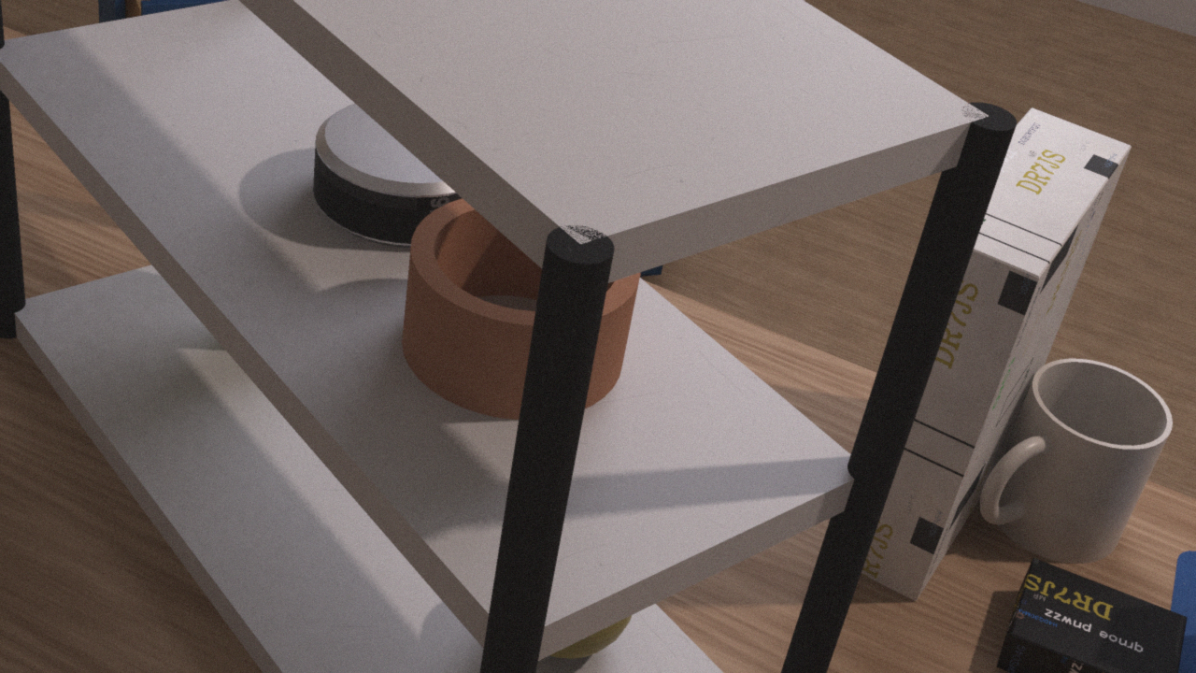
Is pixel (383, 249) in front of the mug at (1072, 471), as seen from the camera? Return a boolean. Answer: true
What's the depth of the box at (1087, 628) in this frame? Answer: Estimated at 83.1 cm.
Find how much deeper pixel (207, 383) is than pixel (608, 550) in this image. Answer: Something like 29.6 cm.
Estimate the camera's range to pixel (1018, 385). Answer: Looks like 86.4 cm.
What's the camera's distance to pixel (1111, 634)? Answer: The depth is 83.0 cm.
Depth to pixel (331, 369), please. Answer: Its depth is about 65.8 cm.
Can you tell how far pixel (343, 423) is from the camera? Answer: Roughly 63.3 cm.
